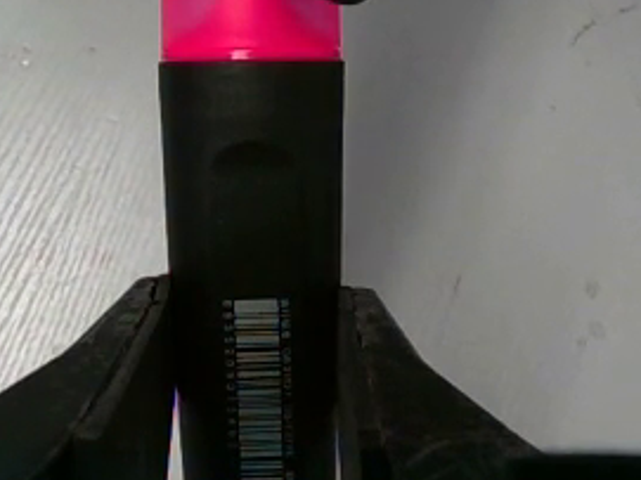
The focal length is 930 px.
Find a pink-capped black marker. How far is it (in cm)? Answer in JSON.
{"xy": [249, 76], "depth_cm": 13.3}
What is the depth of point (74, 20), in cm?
34.1
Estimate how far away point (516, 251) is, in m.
0.348
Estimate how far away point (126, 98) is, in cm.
33.8
